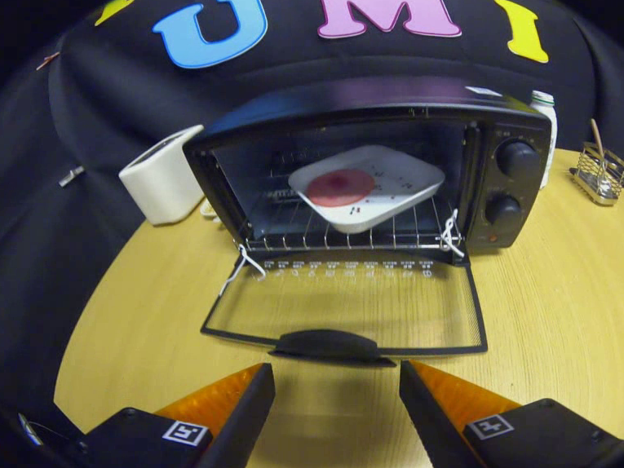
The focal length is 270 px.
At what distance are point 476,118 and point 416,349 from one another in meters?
0.21

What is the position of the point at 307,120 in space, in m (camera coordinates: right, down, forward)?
(-0.005, -0.093, 0.175)

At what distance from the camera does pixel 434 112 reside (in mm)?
149

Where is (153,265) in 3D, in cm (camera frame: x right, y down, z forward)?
(-26.3, 5.2, 38.4)

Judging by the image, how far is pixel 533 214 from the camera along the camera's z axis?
0.889ft

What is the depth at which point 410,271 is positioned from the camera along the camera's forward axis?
0.827 ft

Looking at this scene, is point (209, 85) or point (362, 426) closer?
point (362, 426)

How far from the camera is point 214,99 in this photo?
0.57 meters

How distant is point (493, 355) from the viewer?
161 millimetres

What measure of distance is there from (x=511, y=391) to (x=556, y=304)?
0.382 ft

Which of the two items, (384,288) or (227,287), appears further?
(227,287)

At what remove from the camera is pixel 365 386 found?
0.572 feet

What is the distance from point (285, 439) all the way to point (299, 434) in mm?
13

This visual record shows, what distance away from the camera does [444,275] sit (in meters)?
0.24

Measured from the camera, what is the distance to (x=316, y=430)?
151 mm

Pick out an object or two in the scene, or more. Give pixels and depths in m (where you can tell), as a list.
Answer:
- wire rack [339, 237]
- door handle [331, 345]: 0.207 m
- small wire holder [600, 174]
- white square plate [380, 192]
- round wooden table [584, 315]
- white rounded toaster [164, 184]: 0.420 m

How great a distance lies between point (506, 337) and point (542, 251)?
0.456 feet

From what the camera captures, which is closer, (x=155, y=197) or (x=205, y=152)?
(x=205, y=152)
